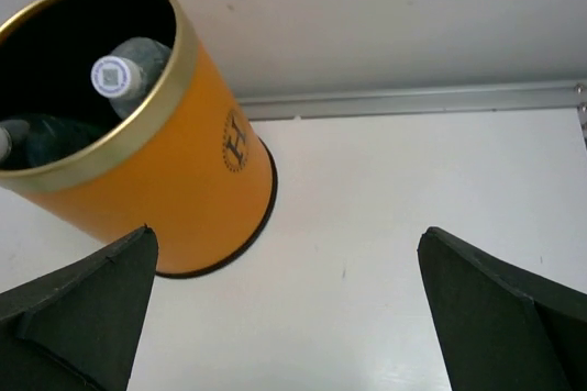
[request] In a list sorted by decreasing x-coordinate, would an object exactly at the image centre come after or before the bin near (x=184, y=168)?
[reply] before
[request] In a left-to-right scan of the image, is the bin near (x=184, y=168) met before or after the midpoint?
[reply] before
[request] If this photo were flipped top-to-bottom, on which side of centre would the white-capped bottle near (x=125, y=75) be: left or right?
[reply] left
